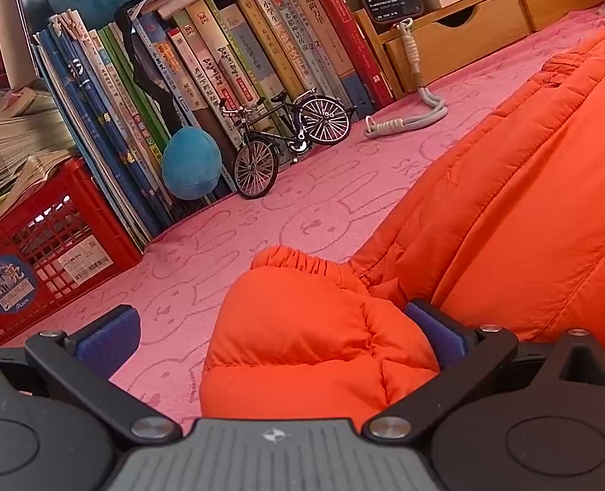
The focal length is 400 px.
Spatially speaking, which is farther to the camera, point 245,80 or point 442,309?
point 245,80

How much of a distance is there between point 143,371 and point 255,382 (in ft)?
0.595

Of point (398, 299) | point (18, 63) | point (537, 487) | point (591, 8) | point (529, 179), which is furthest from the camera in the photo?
point (591, 8)

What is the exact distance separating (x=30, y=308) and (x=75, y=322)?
0.122 meters

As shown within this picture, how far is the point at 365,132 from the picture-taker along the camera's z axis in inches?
16.57

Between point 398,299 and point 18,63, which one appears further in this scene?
point 18,63

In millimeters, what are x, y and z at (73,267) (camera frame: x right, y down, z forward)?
(-272, 31, 428)

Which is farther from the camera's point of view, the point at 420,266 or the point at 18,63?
the point at 18,63

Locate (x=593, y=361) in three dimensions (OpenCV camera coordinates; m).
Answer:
(0.070, 0.029, 0.075)

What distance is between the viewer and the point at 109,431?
0.062 meters

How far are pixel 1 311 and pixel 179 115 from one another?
0.355 metres

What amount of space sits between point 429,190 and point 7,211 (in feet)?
1.265

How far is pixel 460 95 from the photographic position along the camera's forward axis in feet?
1.318

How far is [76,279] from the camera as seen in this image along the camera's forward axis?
43.4 centimetres

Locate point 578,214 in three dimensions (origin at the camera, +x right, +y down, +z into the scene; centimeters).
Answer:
(8.8, -0.8, 10.6)

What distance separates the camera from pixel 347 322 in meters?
0.121

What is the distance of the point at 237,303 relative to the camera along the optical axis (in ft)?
0.425

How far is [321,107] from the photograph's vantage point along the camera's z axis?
470 millimetres

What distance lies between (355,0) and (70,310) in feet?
1.683

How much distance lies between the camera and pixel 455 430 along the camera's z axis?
2.23 inches

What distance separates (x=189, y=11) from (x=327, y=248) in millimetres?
336

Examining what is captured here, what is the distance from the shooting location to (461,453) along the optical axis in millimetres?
51

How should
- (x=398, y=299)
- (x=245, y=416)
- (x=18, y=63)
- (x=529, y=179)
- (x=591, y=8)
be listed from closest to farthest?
1. (x=245, y=416)
2. (x=529, y=179)
3. (x=398, y=299)
4. (x=18, y=63)
5. (x=591, y=8)
